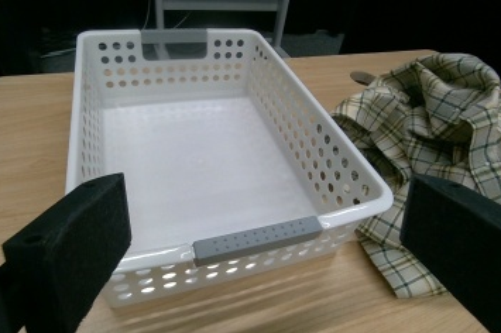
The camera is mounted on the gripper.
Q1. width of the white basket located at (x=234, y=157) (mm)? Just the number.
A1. 213

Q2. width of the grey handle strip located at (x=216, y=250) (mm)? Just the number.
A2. 13

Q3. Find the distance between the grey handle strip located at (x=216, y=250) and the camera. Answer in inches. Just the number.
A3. 6.6

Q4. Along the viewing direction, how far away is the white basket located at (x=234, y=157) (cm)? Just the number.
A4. 34.1

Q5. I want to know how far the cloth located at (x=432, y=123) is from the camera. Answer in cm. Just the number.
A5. 27.1

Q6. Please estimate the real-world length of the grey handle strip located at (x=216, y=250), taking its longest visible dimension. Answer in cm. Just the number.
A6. 7.7

